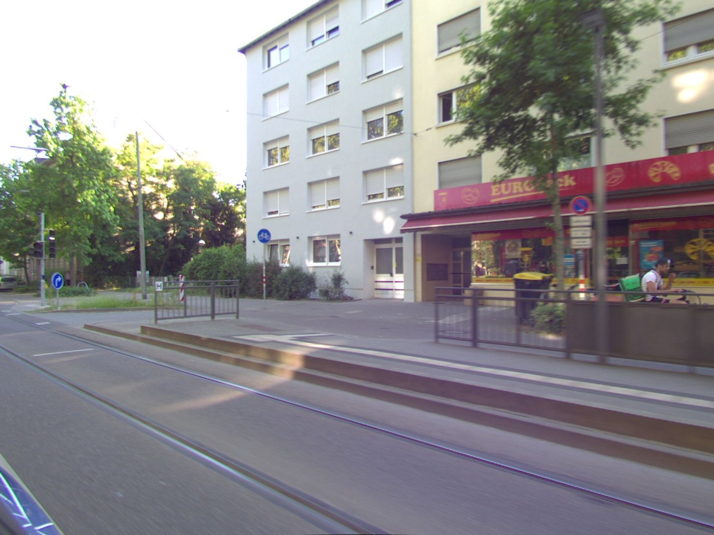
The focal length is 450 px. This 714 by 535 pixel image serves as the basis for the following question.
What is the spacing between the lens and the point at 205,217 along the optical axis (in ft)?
165

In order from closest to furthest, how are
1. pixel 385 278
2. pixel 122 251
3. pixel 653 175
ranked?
1. pixel 653 175
2. pixel 385 278
3. pixel 122 251

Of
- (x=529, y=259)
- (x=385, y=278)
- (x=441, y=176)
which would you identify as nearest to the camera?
(x=529, y=259)

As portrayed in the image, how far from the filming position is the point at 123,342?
964 cm

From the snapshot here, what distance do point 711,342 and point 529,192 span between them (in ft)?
34.4

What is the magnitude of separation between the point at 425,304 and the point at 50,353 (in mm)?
12873

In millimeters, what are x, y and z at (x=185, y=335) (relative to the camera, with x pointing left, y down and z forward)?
(3294, 1279, 8620)

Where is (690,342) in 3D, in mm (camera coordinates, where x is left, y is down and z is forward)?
(-4027, 880, 5352)

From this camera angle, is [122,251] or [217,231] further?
[217,231]

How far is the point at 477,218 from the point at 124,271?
1586 inches

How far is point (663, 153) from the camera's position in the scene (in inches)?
518

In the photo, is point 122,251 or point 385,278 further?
point 122,251

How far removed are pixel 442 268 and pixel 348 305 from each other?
184 inches

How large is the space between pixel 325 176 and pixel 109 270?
31073 mm

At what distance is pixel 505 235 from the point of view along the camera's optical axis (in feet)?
53.8

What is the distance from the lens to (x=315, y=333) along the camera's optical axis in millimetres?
9635

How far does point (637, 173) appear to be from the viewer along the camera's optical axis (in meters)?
12.9

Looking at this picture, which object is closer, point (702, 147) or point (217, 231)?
point (702, 147)

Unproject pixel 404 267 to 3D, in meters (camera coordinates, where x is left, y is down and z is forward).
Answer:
(-2.08, 0.01, 19.26)

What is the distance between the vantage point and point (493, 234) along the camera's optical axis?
16738 mm

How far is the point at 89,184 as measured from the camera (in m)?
32.3

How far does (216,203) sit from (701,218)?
147 feet

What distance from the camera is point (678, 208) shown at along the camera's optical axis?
11.8 metres
